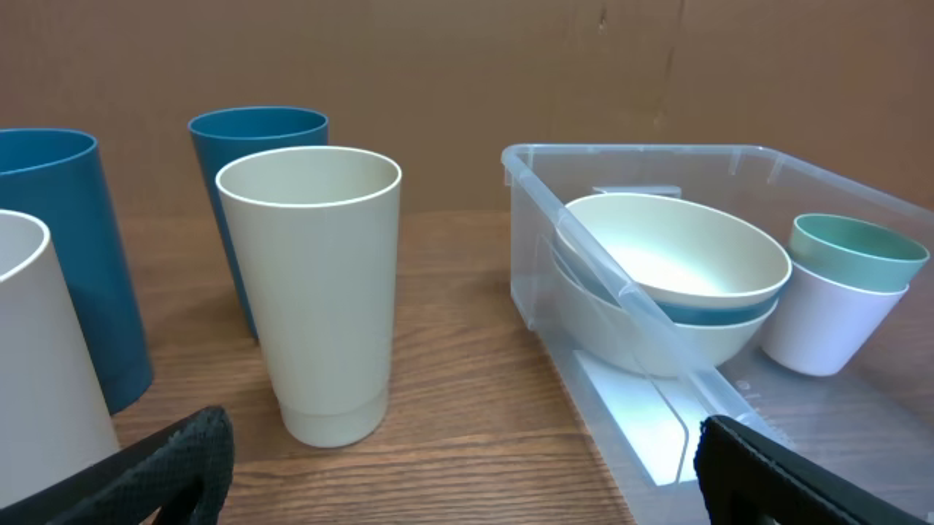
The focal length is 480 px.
**From the camera's view, is it false that the blue cup near (222,139) is to the right of the gripper?**
yes

**If the white bowl near (705,261) were pushed a little toward the left edge of the frame, would it get farther from the centre?**
no

